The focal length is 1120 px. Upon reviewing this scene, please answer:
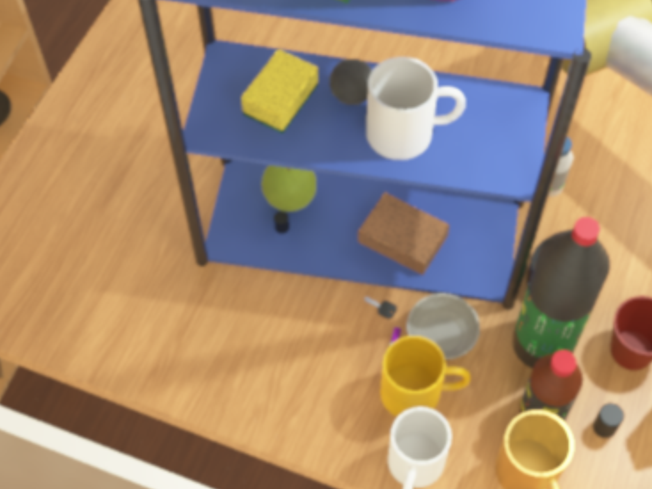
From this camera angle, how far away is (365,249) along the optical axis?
1607mm

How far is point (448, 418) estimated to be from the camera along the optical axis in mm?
1486

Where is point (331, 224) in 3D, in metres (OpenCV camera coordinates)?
(0.008, -0.028, 1.628)

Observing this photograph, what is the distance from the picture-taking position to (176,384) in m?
1.51

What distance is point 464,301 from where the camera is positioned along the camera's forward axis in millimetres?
1540

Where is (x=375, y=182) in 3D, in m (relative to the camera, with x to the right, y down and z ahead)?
(0.074, -0.092, 1.665)

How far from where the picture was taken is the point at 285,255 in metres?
1.60

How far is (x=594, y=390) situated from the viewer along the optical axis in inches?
59.22

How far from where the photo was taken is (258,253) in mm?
1605

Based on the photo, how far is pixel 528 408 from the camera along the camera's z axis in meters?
1.44

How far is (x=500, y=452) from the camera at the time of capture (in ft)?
4.63

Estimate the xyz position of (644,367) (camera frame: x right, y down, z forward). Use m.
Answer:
(0.436, 0.168, 1.506)
